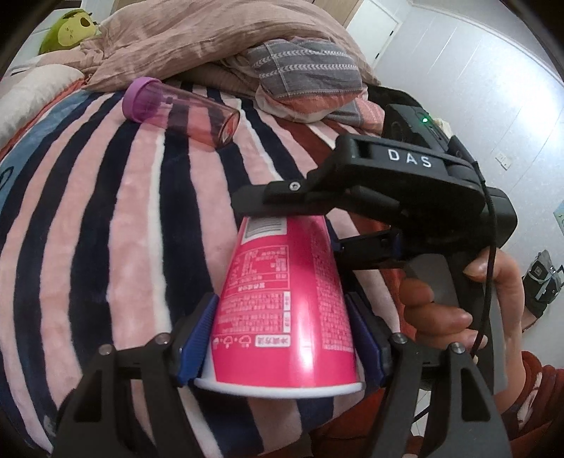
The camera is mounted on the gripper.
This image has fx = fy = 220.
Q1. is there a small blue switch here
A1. no

Q2. Locate a pink paper cup with one point.
A2. <285, 310>

